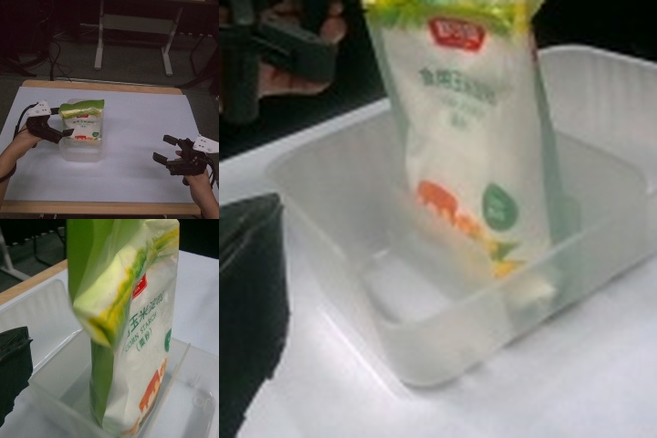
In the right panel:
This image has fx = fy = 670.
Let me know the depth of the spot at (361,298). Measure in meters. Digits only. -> 0.311
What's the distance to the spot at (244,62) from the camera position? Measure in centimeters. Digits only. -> 41.7
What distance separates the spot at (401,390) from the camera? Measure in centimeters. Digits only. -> 34.1
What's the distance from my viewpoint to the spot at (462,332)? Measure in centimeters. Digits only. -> 32.0
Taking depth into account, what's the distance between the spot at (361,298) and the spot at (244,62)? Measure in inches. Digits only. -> 7.5
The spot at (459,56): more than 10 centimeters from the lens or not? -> yes
